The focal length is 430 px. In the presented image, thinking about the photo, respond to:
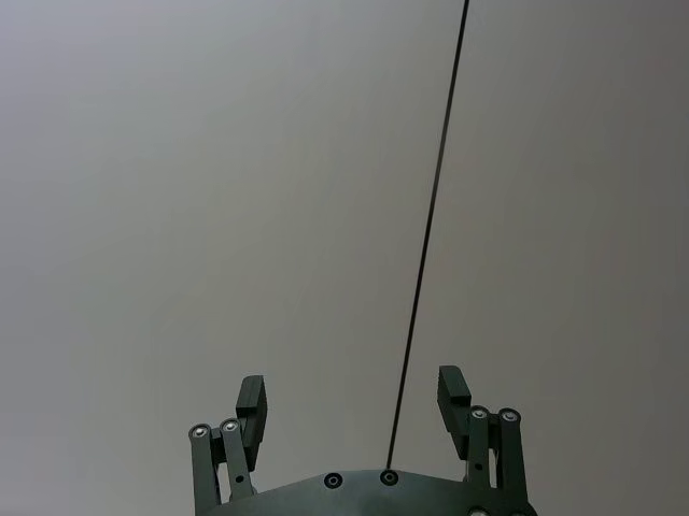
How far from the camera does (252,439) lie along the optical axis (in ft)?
0.462

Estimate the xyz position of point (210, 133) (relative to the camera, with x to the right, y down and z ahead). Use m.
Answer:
(-0.118, -0.111, 0.377)

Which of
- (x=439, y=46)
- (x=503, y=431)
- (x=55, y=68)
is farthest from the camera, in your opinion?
(x=55, y=68)

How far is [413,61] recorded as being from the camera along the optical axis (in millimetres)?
351

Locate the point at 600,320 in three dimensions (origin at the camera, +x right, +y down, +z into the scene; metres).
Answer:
(0.224, 0.054, 0.366)

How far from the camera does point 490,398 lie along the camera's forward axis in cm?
38.9

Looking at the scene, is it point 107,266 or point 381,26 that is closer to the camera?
point 381,26

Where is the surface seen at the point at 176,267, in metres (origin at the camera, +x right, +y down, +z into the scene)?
(-0.156, 0.008, 0.397)

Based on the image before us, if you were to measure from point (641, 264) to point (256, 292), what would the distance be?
1.097 ft

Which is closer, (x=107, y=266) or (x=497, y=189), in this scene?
(x=497, y=189)

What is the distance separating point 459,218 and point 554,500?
0.933 ft

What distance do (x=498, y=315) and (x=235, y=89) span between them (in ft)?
1.005

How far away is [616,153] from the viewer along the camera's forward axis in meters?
0.342

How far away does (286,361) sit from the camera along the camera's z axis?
0.401 metres

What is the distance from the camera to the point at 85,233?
401 mm

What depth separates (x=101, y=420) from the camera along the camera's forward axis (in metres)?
0.428

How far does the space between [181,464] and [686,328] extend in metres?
0.486

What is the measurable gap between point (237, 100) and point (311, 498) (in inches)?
13.64

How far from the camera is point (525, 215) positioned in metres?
0.359

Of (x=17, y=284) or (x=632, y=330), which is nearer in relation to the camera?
(x=632, y=330)

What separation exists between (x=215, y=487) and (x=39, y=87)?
42.5 centimetres

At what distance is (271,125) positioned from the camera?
37.1 centimetres

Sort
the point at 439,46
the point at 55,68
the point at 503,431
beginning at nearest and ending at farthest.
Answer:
the point at 503,431 < the point at 439,46 < the point at 55,68
